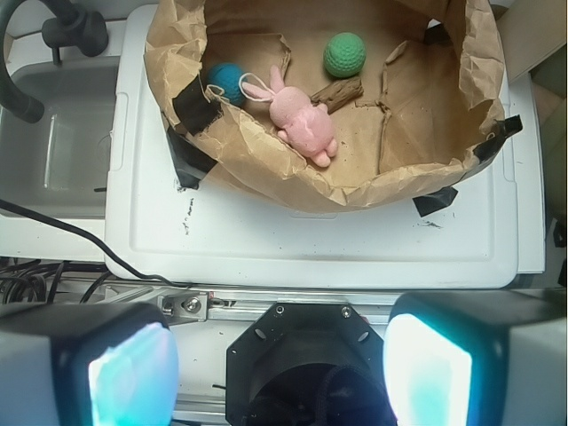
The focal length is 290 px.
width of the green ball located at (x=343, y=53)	1.5 inches
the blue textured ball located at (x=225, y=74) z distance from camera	10.3 inches
